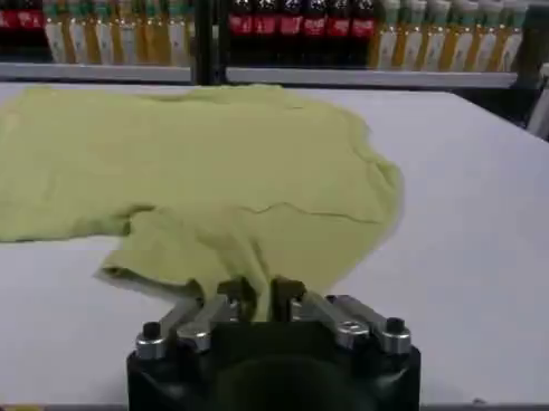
For the spot at (79, 344) versus the spot at (303, 36), the deeper object is the spot at (303, 36).
For the spot at (540, 28) versus the spot at (63, 343), the deeper object is the spot at (540, 28).
For the spot at (541, 188) versus the spot at (425, 39), the deeper object is the spot at (425, 39).
The camera sees the spot at (76, 258) at a depth of 25 centimeters.
